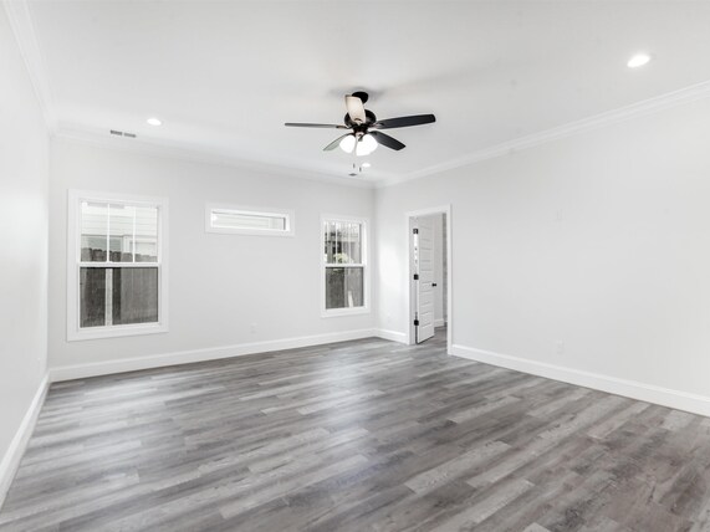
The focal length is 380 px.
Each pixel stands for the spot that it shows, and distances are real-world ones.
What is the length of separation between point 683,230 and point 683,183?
1.39 ft

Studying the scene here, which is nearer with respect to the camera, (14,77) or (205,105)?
(14,77)

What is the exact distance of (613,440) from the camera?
2.78 metres

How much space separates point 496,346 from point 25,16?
533 centimetres

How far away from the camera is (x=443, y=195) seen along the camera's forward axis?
18.5 feet

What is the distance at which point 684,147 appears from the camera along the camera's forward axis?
3.35 meters

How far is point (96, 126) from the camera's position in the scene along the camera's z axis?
4.15 meters

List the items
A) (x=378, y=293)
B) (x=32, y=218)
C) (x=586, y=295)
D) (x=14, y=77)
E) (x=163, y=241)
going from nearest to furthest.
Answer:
(x=14, y=77) < (x=32, y=218) < (x=586, y=295) < (x=163, y=241) < (x=378, y=293)

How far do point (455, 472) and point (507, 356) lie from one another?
274 cm

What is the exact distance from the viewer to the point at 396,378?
4.34m

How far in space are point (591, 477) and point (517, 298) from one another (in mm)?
2607

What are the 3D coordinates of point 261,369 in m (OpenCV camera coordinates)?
(-1.17, 1.30, 4.72)

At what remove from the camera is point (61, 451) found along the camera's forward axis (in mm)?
2670

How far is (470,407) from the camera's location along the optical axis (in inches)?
136

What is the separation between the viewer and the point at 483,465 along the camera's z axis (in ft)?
8.01

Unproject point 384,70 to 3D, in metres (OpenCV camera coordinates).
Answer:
(0.24, -1.54, 2.96)

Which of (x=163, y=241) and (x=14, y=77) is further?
(x=163, y=241)

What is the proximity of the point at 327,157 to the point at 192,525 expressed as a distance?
440 centimetres

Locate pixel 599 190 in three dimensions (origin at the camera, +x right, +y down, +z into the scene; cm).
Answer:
(256, -79, 391)

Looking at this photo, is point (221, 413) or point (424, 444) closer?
point (424, 444)

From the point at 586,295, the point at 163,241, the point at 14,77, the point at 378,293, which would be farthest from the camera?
the point at 378,293

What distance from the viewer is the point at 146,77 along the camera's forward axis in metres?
3.10

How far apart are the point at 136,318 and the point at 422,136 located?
4.21 metres
